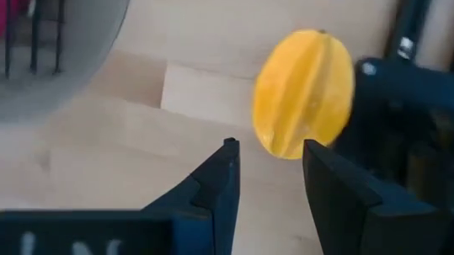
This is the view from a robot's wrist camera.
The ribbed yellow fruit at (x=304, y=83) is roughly 7.3 cm across.
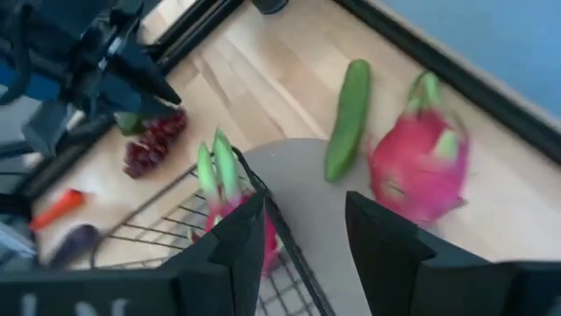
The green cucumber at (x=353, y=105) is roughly 3.5 cm across.
